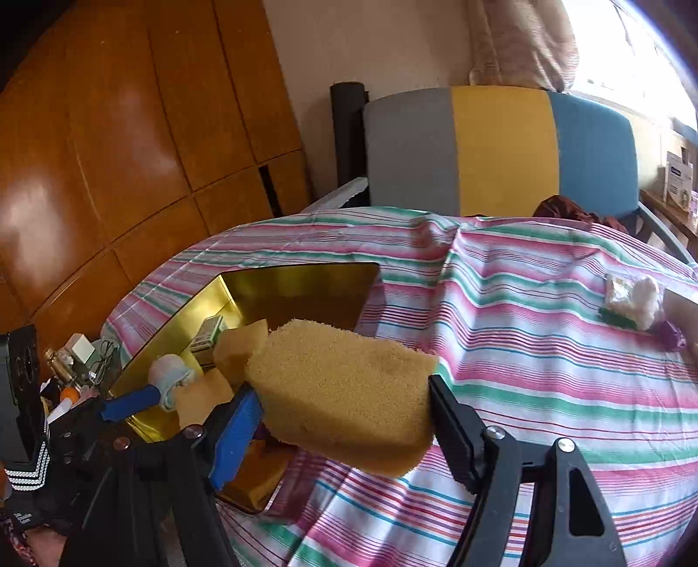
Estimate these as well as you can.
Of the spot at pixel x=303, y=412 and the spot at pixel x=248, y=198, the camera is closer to the spot at pixel x=303, y=412.
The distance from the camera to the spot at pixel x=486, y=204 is 807 mm.
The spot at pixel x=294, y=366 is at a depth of 105 mm.
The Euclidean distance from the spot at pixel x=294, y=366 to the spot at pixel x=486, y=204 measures 959 mm.
